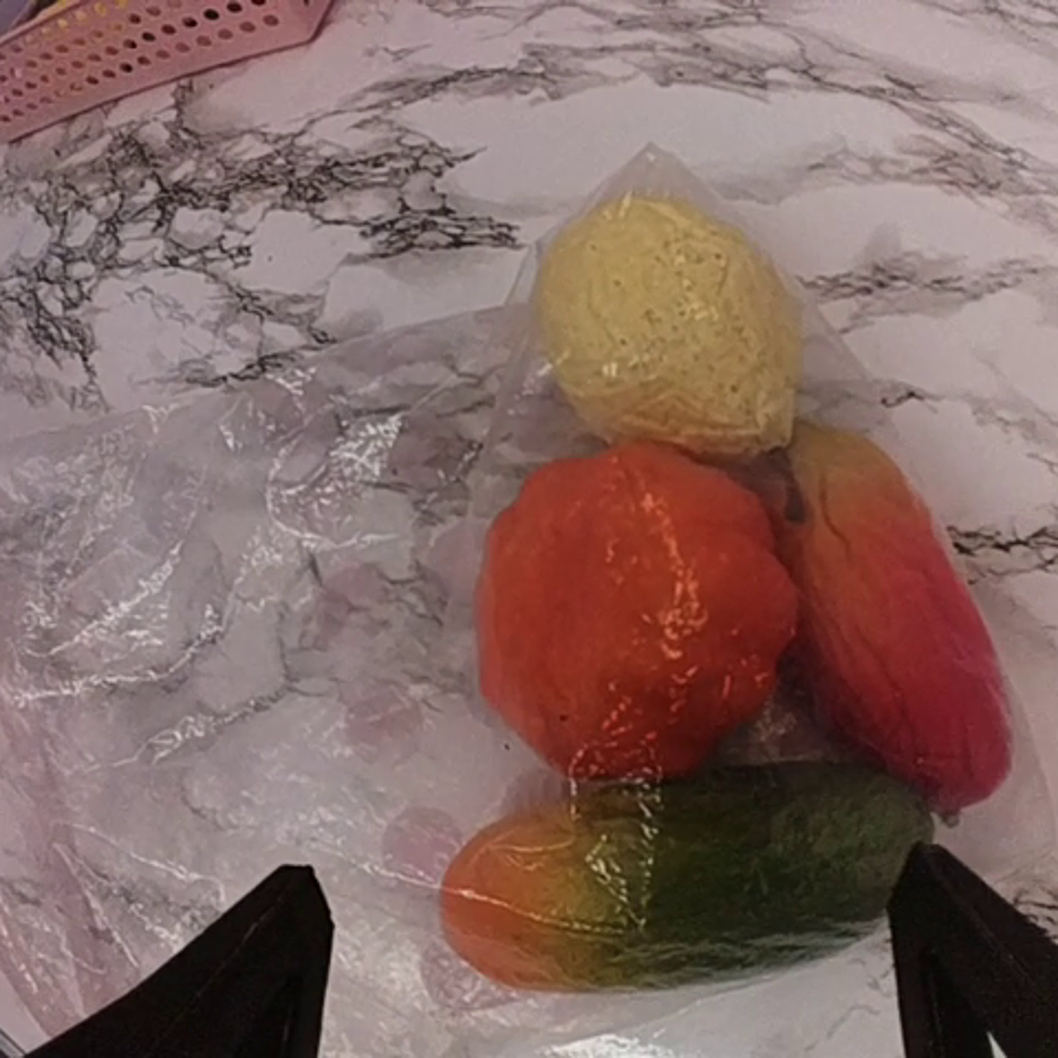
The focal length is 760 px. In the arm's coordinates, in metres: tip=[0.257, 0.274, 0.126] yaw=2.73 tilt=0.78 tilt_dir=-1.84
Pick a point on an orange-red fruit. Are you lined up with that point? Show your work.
Orange-red fruit: pixel (635, 596)
Where the gripper would land if it went straight down: (643, 856)
Offset right in the image ≈ -0.001 m
Offset up in the image ≈ 0.054 m
Image right, in the arm's axes = (cos(yaw), sin(yaw)) = (cos(2.73), sin(2.73)) = (-0.916, 0.400)
Image up, in the arm's axes = (-sin(yaw), cos(yaw)) = (-0.400, -0.916)
Move = offset right × image right + offset up × image up = -0.001 × (-0.916, 0.400) + 0.054 × (-0.400, -0.916) = (-0.021, -0.050) m
New position = tip + move = (0.257, 0.274) + (-0.021, -0.050) = (0.236, 0.224) m
Distance to move = √((-0.021)² + (-0.050)²) = 0.054 m
Lined up (within 0.02 m)? 0.054 ≥ 0.02, so no
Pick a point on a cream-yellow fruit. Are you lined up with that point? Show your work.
Cream-yellow fruit: pixel (668, 320)
Where the gripper would land if it went straight down: (643, 856)
Offset right in the image ≈ 0.008 m
Offset up in the image ≈ 0.118 m
Image right, in the arm's axes = (cos(yaw), sin(yaw)) = (cos(2.73), sin(2.73)) = (-0.916, 0.400)
Image up, in the arm's axes = (-sin(yaw), cos(yaw)) = (-0.400, -0.916)
Move = offset right × image right + offset up × image up = 0.008 × (-0.916, 0.400) + 0.118 × (-0.400, -0.916) = (-0.055, -0.105) m
New position = tip + move = (0.257, 0.274) + (-0.055, -0.105) = (0.202, 0.169) m
Distance to move = √((-0.055)² + (-0.105)²) = 0.119 m
Lined up (within 0.02 m)? 0.119 ≥ 0.02, so no
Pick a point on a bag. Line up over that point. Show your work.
Bag: pixel (199, 629)
Where the gripper would land if it went straight down: (643, 856)
Offset right in the image ≈ -0.159 m
Offset up in the image ≈ 0.060 m
Image right, in the arm's axes = (cos(yaw), sin(yaw)) = (cos(2.73), sin(2.73)) = (-0.916, 0.400)
Image up, in the arm's axes = (-sin(yaw), cos(yaw)) = (-0.400, -0.916)
Move = offset right × image right + offset up × image up = -0.159 × (-0.916, 0.400) + 0.060 × (-0.400, -0.916) = (0.122, -0.119) m
New position = tip + move = (0.257, 0.274) + (0.122, -0.119) = (0.379, 0.155) m
Distance to move = √(0.122² + (-0.119)²) = 0.170 m
Lined up already (within 0.02 m)? 0.170 ≥ 0.02, so no
